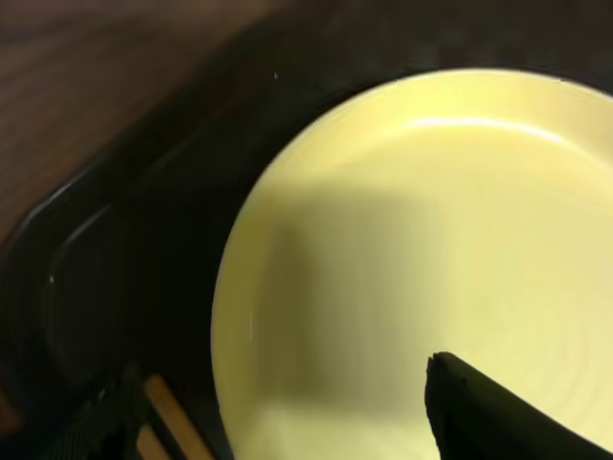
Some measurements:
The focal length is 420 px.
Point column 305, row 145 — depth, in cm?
About 16.4 cm

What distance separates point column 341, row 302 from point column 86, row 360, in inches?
About 4.0 in

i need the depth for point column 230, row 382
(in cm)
About 14.4 cm

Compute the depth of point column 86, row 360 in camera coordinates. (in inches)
About 6.1 in

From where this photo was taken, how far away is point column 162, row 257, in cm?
About 16.4 cm

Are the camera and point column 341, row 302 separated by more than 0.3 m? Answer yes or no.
No

